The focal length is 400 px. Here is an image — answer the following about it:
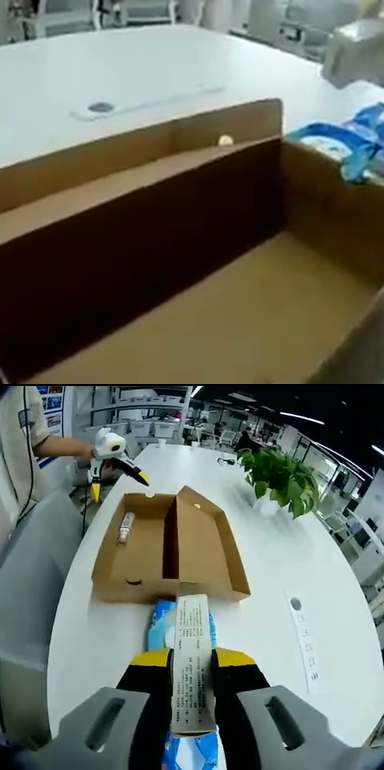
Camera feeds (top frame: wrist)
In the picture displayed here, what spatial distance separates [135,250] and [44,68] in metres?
0.639

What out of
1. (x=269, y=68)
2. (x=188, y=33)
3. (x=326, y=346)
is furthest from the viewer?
(x=188, y=33)

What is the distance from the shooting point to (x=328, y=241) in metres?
0.342

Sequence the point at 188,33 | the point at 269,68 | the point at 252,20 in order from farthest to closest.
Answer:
the point at 252,20
the point at 188,33
the point at 269,68

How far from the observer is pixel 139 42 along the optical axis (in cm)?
101.1

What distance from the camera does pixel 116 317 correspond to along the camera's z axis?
0.270 meters

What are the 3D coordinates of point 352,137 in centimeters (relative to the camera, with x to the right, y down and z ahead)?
(20.7, -7.1, 48.2)

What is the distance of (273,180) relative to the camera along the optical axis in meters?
0.359

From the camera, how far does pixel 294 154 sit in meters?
0.339

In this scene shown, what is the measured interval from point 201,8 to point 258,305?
11.605ft

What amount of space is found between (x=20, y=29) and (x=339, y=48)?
284.9cm

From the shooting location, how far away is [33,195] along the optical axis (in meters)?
0.355

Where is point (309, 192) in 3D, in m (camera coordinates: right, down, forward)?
(0.103, 0.000, 0.342)

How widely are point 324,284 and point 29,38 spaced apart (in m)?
2.745

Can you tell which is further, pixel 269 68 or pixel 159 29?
pixel 159 29

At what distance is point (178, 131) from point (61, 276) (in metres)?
0.263

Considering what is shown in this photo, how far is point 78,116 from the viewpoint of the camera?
0.566m

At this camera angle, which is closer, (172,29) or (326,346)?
(326,346)

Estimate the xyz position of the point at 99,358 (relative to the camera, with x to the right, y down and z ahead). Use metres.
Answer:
(-0.061, 0.109, 0.240)

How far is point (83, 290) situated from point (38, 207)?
124 millimetres

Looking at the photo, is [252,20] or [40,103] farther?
[252,20]

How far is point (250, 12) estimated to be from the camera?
4.535 m

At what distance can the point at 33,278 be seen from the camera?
0.713 feet
